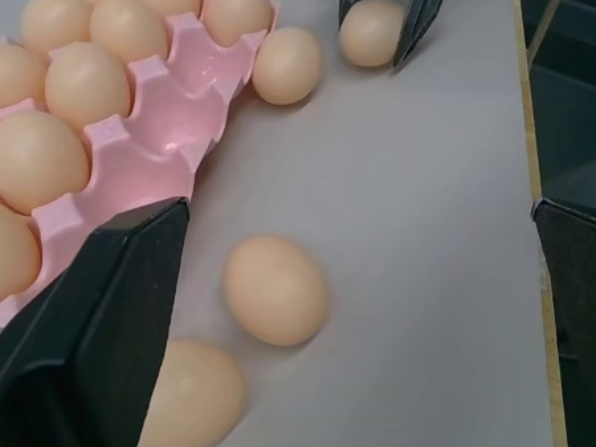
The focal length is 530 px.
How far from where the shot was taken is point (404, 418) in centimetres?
19.5

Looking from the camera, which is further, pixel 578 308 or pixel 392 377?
pixel 392 377

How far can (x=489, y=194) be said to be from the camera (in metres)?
0.26

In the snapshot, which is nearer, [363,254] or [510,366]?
[510,366]

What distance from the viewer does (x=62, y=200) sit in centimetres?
21.4

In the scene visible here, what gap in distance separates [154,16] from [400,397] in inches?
8.76

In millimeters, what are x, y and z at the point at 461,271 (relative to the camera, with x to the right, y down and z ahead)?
(72, 21, 231)

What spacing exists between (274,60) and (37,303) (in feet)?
0.74

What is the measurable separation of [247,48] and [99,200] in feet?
0.37

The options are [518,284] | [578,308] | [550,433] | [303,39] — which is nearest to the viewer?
[578,308]

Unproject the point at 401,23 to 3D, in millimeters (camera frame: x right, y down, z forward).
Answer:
(60, -117, 296)

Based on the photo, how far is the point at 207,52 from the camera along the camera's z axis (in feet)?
0.94

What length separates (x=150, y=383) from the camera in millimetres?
83

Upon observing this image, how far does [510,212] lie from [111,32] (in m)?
0.22

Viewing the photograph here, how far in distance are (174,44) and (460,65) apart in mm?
170

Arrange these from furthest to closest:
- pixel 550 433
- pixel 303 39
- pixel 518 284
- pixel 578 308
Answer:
pixel 303 39
pixel 518 284
pixel 550 433
pixel 578 308

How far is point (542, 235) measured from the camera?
0.10m

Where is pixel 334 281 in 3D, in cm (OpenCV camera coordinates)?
(1.6, 2.5, 22.8)

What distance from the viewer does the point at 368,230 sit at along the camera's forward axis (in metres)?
0.24

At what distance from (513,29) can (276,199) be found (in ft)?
0.69

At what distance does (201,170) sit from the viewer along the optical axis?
0.867 feet

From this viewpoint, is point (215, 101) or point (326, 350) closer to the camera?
point (326, 350)

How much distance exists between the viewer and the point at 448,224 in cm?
24.5
